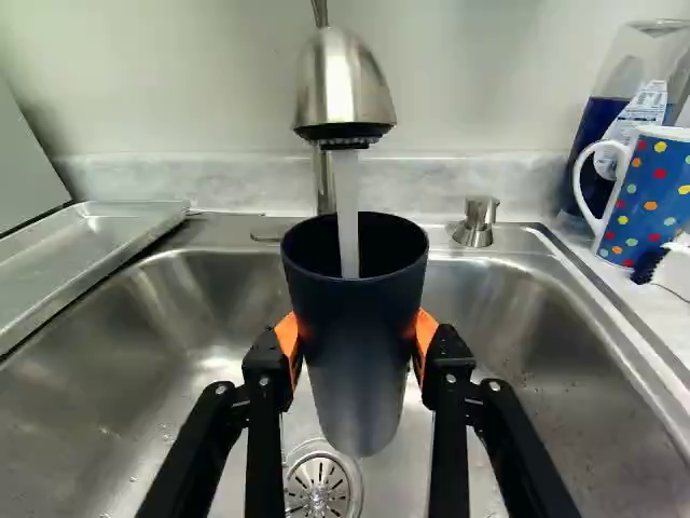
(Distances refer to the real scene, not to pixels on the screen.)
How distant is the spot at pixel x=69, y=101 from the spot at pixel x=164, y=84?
Around 7.4 inches
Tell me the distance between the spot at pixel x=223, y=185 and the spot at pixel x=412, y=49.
Around 13.9 inches
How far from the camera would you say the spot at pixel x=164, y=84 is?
Around 15.2 inches
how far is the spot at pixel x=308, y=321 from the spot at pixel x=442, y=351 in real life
Around 2.6 inches
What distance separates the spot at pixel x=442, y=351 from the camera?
Around 4.8 inches
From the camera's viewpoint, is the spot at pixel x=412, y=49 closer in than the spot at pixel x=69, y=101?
Yes
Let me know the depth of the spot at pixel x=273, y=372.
Around 4.8 inches
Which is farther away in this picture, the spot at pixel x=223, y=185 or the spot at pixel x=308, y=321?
The spot at pixel x=223, y=185
